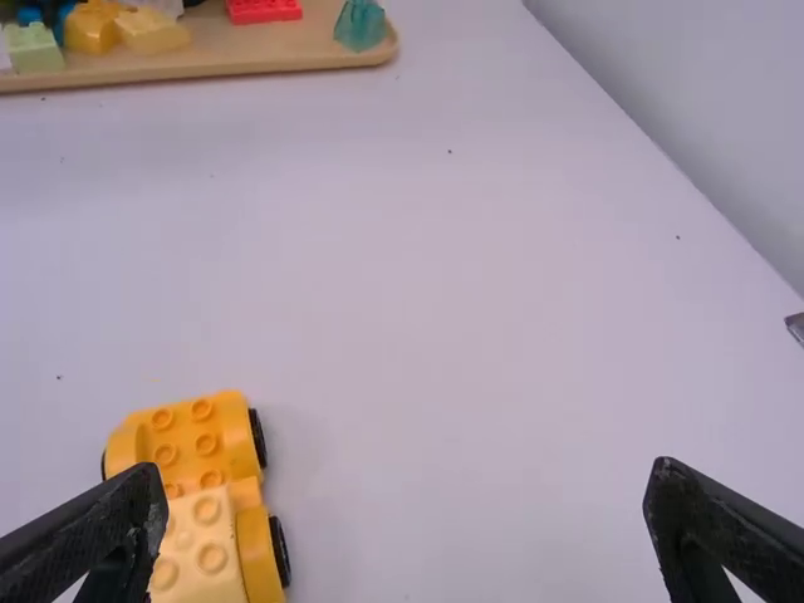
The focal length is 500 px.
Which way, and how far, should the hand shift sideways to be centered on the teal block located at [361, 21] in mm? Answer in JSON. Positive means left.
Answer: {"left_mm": 39}
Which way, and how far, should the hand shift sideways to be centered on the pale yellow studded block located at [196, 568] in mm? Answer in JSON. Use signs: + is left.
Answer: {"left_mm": 70}
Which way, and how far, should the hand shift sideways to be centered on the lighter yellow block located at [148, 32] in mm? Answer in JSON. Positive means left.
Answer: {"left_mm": 205}
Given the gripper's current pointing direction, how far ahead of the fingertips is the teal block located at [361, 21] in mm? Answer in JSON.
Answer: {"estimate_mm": 418}
